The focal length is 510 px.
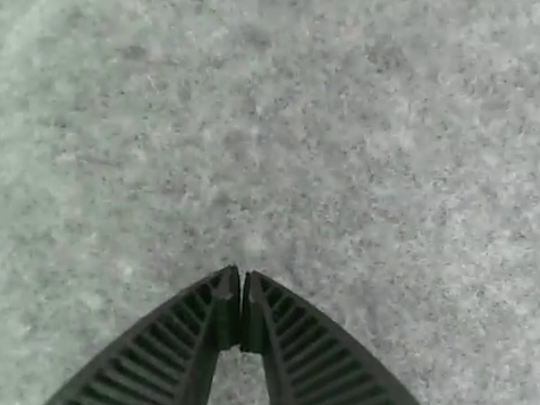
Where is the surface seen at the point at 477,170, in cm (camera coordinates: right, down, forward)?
(5.8, -0.9, 14.3)

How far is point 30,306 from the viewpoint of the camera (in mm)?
130

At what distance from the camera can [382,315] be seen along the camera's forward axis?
0.446 feet

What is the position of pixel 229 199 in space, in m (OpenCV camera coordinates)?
(-0.011, -0.001, 0.136)

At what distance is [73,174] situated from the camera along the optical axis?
0.438 ft

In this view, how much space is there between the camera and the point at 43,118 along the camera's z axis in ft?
0.442

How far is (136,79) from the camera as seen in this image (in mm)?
138

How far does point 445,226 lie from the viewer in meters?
0.140

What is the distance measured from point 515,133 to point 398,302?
5.9 centimetres

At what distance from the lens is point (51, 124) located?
135 mm

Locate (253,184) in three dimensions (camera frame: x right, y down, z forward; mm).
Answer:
(-4, -5, 137)

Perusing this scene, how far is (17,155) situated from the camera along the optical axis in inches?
5.25

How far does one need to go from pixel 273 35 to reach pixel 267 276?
0.067 metres

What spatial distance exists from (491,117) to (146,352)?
0.366 ft

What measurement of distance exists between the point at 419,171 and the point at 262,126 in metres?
0.045

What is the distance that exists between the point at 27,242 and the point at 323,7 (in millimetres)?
101

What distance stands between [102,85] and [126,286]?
0.175 ft

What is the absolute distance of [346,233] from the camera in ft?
0.452
